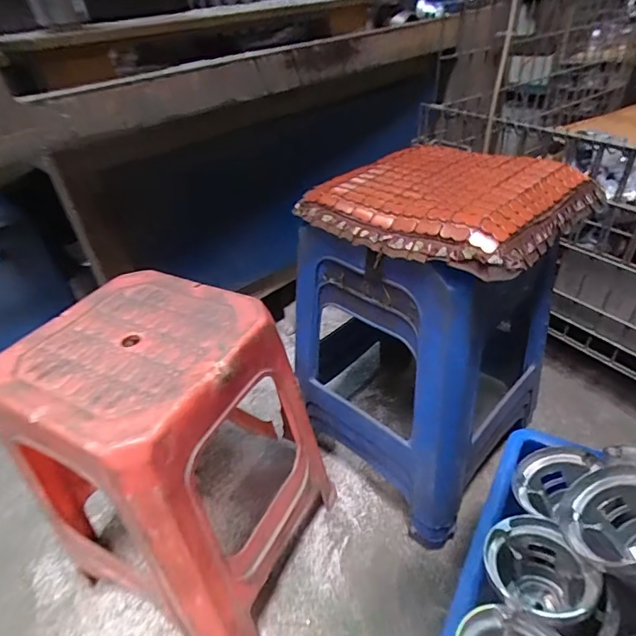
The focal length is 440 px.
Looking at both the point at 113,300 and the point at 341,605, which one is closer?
the point at 113,300

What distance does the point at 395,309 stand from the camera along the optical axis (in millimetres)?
536

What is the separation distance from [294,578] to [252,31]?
0.893 meters

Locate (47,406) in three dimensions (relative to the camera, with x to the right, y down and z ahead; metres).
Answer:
(-0.269, 0.088, 0.440)

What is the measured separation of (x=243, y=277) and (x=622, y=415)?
2.718 feet

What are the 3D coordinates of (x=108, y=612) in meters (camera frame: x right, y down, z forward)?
(-0.312, 0.440, 0.661)

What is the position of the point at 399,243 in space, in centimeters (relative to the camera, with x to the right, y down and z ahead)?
(8.8, -8.0, 47.4)

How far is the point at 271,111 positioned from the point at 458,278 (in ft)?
1.845

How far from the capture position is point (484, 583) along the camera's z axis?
1.315ft

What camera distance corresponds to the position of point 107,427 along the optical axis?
1.347 feet

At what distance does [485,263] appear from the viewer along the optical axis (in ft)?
1.368

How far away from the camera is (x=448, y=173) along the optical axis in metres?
0.568

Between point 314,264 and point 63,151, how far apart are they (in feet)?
1.235

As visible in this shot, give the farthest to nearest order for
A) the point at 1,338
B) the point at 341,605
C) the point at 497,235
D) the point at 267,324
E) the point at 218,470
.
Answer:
the point at 1,338 > the point at 218,470 > the point at 341,605 > the point at 267,324 > the point at 497,235

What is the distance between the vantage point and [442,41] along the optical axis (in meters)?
0.998

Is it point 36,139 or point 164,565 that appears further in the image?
point 36,139

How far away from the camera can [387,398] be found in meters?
0.949

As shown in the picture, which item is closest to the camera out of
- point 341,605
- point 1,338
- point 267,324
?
point 267,324

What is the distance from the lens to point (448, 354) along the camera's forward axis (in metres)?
0.527

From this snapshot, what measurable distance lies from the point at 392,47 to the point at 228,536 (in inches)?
39.97

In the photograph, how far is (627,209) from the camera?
0.769 meters

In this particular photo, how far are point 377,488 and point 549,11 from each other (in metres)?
1.134

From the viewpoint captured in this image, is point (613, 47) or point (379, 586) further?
point (613, 47)
